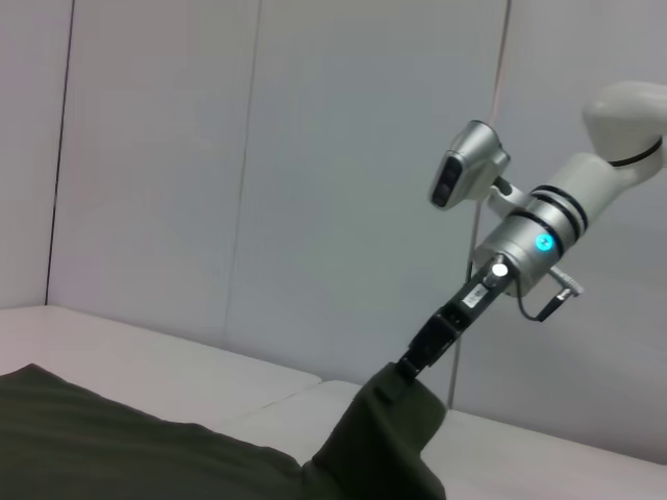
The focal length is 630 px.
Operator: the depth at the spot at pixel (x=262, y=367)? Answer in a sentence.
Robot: The estimated depth of the spot at pixel (x=262, y=367) from the camera is 93.4 centimeters.
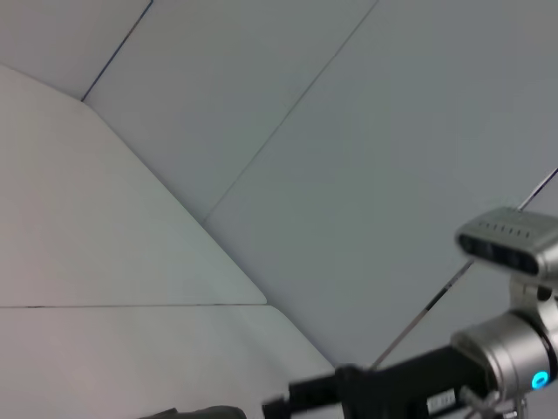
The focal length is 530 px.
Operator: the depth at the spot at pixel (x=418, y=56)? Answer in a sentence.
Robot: The estimated depth of the spot at pixel (x=418, y=56) from the camera is 80.4 centimeters.
